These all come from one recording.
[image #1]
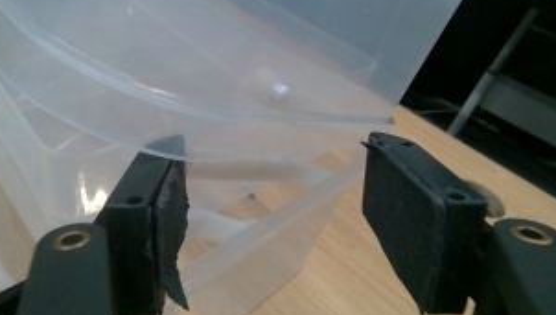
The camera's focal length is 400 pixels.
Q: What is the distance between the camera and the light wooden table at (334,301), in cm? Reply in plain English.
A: It's 26 centimeters away.
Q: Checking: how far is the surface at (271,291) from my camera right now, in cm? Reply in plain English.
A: 24 centimeters or so.
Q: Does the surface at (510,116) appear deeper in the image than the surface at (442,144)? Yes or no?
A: Yes
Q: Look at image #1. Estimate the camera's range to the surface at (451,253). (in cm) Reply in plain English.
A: Maybe 8 centimeters.
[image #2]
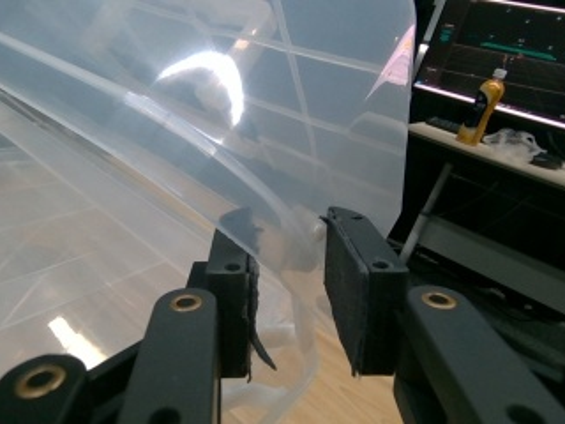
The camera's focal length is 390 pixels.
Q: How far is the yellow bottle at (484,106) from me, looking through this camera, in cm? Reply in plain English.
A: That's 116 centimeters.
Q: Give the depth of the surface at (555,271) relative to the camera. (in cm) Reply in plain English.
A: Roughly 146 centimeters from the viewpoint.
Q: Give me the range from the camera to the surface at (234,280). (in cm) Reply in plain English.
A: Somewhere near 8 centimeters.
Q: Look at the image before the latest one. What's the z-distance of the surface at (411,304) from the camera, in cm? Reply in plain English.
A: About 27 centimeters.
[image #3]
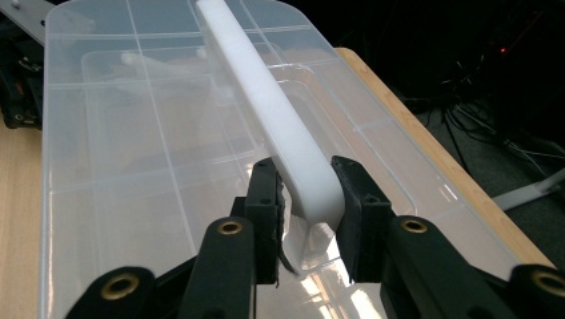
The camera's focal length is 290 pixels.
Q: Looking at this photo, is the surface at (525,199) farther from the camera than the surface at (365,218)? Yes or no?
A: Yes
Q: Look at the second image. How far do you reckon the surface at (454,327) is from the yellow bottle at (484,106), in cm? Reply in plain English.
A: About 127 centimeters apart.
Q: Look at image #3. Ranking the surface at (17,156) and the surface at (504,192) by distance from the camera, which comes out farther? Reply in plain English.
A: The surface at (504,192) is the farther one.
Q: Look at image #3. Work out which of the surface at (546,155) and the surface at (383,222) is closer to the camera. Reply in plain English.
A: Going with the surface at (383,222).
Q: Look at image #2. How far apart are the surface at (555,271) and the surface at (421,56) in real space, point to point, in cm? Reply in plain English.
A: Looks like 94 centimeters.
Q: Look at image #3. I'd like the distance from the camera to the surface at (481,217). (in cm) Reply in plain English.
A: Looks like 38 centimeters.
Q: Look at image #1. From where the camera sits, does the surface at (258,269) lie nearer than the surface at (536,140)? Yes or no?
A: Yes
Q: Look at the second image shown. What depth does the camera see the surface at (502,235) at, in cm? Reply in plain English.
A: Close to 175 centimeters.
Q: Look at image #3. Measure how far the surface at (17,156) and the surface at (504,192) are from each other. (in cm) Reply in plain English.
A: Best guess: 169 centimeters.
